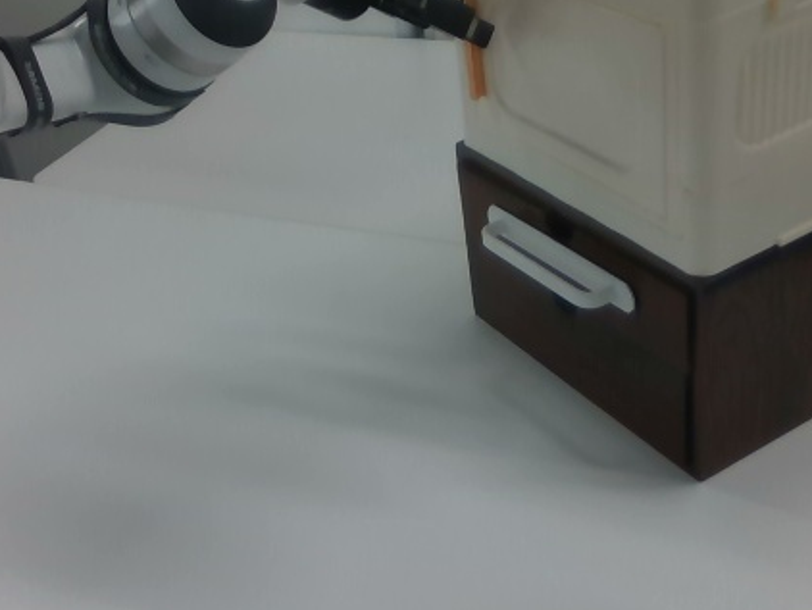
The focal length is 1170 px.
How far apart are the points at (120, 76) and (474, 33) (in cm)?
31.1
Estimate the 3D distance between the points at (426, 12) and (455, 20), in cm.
4.6
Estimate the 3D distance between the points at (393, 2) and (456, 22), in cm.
5.7
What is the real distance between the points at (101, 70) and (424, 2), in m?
0.26
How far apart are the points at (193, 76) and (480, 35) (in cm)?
27.7
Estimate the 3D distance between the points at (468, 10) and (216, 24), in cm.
25.1
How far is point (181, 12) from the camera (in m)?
0.78
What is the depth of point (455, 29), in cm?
95.0
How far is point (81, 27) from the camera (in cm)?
84.6
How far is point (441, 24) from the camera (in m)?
0.94
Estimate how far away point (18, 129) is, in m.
0.80
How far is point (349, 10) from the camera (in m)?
0.94
